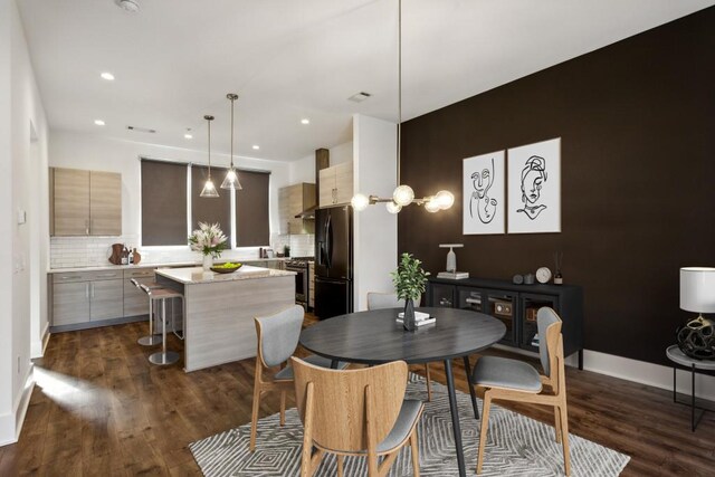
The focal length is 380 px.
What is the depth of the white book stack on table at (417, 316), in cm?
251.4
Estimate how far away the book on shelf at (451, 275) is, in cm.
439.1
